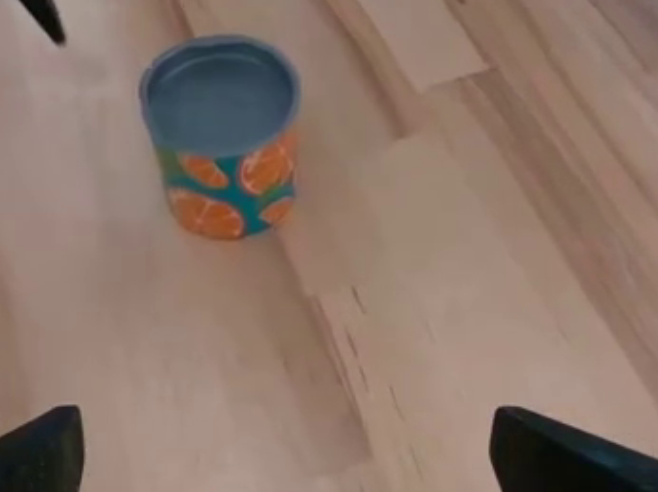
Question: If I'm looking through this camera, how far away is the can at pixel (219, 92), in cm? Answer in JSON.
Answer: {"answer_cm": 25.0}

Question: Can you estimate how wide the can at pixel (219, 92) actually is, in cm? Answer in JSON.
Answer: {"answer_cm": 5.6}

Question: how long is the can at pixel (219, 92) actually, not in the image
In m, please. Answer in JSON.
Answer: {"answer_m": 0.084}

